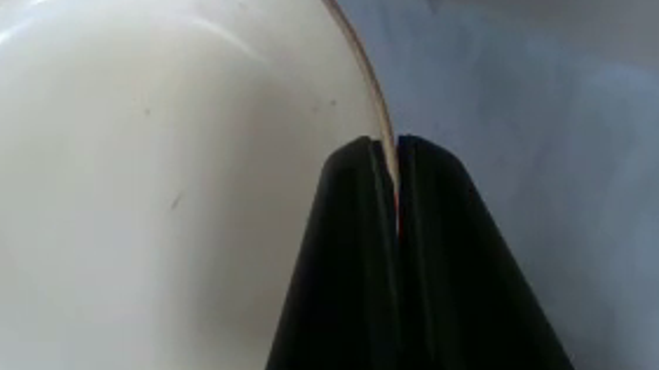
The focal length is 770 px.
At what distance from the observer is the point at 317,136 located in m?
0.150

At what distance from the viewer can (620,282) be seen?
0.753m

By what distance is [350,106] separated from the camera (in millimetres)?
137

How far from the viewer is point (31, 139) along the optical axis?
174 millimetres

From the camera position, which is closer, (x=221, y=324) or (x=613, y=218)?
(x=221, y=324)

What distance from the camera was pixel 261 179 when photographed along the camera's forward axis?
0.156m

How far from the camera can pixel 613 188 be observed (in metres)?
0.763

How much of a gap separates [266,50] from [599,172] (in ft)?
2.213

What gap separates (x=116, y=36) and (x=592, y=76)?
0.684 meters

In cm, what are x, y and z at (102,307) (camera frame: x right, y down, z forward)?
(-4.9, 2.6, 16.4)

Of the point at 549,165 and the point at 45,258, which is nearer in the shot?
the point at 45,258

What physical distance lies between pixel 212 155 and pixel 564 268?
669 millimetres

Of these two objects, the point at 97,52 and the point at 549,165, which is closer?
the point at 97,52

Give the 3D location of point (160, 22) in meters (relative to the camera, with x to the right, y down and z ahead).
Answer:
(-0.037, -0.035, 0.166)

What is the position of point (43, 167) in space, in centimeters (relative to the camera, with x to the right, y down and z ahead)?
(-6.5, -0.4, 17.3)

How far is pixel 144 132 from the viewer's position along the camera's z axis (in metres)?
0.167

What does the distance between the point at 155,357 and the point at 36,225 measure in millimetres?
42

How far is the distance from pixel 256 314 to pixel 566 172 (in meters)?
0.676

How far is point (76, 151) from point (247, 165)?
0.139 ft

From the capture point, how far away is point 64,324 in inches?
6.51

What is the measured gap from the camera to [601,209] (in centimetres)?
76.4
